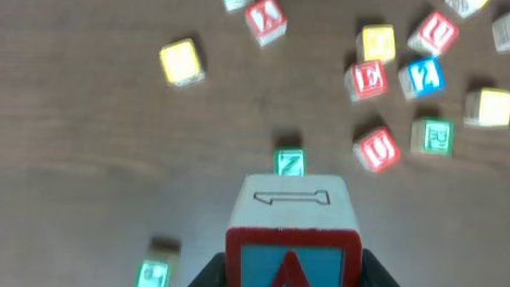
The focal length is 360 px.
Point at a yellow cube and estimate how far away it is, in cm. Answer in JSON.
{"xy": [181, 64], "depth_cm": 32.7}
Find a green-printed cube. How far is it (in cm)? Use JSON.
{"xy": [290, 164], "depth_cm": 33.0}
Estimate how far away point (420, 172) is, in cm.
36.3
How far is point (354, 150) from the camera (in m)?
0.359
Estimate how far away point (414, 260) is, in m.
0.363
